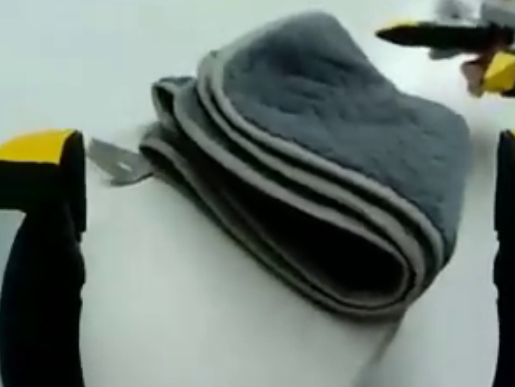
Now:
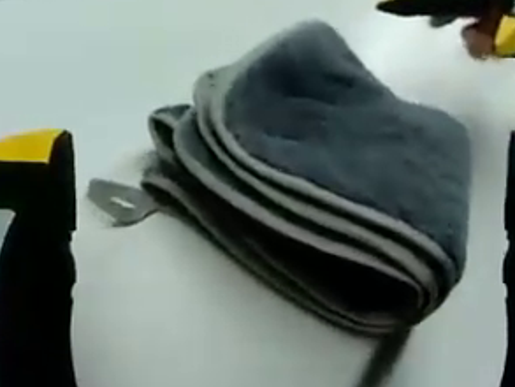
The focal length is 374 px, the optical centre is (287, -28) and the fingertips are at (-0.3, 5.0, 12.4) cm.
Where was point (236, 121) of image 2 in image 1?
[235, 90]
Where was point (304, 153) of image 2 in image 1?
[300, 125]
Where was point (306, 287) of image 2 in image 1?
[296, 264]
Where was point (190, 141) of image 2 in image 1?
[189, 106]
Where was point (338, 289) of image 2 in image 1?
[326, 265]
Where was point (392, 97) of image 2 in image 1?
[391, 87]
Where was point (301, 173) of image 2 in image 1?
[293, 138]
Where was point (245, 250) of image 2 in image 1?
[237, 222]
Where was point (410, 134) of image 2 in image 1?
[405, 119]
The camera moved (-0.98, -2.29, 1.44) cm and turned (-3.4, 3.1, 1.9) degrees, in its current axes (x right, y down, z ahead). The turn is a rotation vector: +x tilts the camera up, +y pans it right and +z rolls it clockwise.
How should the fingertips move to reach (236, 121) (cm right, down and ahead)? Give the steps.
Match in image 1: (235, 90)
Lens distortion: too large to triangulate
Depth by eye ≈ 17.3 cm
Right of the camera ≈ -2.5 cm
Down from the camera ≈ 7.3 cm
From the fingertips = (right, down, depth) − fingertips = (-2.5, 7.3, 17.3) − (-0.3, 5.0, 12.4) = (-2.2, 2.3, 4.9) cm
Between the fingers? no
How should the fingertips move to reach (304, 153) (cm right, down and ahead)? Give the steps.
Match in image 1: (300, 125)
Lens distortion: too large to triangulate
Depth by eye ≈ 16.9 cm
Right of the camera ≈ 0.9 cm
Down from the camera ≈ 8.9 cm
From the fingertips = (right, down, depth) − fingertips = (0.9, 8.9, 16.9) − (-0.3, 5.0, 12.4) = (1.2, 3.9, 4.5) cm
Between the fingers? no
